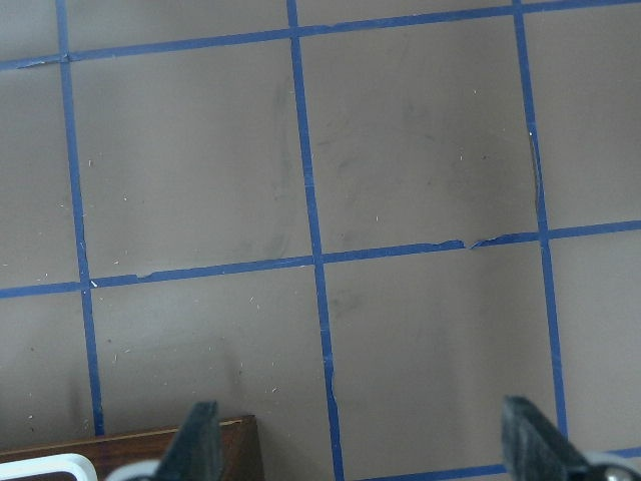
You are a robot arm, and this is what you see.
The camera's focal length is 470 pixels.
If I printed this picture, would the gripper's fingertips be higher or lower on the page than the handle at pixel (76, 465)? higher
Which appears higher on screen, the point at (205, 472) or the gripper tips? the gripper tips
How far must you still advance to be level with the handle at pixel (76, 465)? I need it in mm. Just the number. 176
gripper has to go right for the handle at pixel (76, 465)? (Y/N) N
